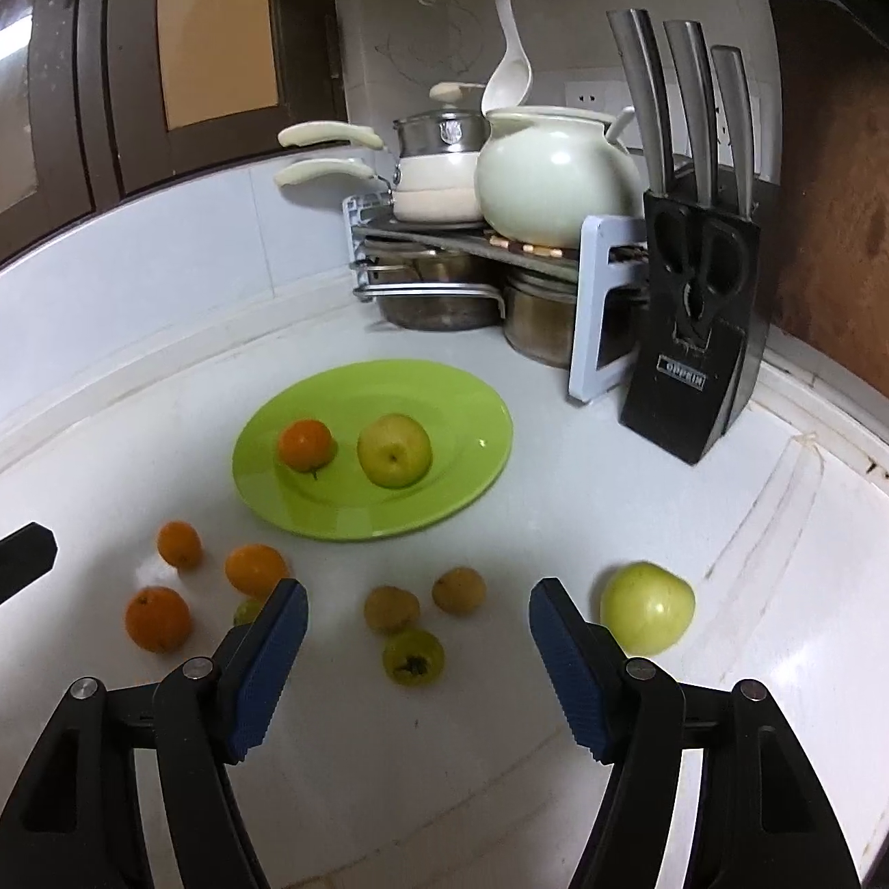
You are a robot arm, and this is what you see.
**Question:** Does dragging the black knife block at (697,329) rightward take it away from the middle of the image?
**Answer:** yes

**Question:** Moving the black knife block at (697,329) which way, right or left, would make it more off-centre in the picture?
**Answer:** right

**Question:** Suppose the image is rotated so its left edge becomes the top edge. Would the green apple at (647,606) be above or below the yellow-green apple at (394,450)?
**Answer:** below

**Question:** Does the green apple at (647,606) lie within pixel columns width / 2 to width?
**Answer:** yes

